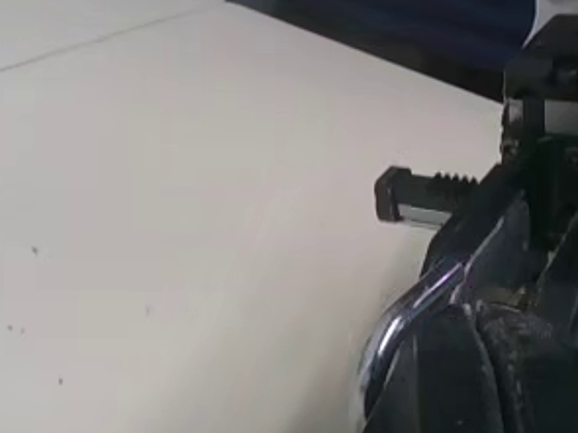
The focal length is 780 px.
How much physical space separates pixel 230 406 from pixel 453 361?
19.0cm

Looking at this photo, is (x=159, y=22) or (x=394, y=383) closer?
(x=394, y=383)

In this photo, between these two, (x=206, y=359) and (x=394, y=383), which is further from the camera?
(x=206, y=359)

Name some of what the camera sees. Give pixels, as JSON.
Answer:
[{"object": "thin silver shackle", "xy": [385, 345]}]

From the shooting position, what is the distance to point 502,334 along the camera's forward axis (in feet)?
0.26

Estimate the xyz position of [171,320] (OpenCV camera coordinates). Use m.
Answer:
(-0.041, 0.038, 0.286)

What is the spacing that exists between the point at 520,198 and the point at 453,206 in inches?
1.52

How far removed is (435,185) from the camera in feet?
0.60

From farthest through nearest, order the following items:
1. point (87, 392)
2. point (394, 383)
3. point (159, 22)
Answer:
point (159, 22) → point (87, 392) → point (394, 383)

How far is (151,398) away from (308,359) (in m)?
0.06

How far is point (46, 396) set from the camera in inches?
9.53

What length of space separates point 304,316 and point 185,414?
2.88 inches

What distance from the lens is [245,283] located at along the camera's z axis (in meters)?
0.32

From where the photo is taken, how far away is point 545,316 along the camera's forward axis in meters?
0.11

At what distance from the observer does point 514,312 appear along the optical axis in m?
0.09

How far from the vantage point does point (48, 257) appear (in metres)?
0.30

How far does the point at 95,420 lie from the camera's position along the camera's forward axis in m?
0.24

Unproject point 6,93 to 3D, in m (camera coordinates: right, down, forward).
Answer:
(-0.139, -0.061, 0.415)
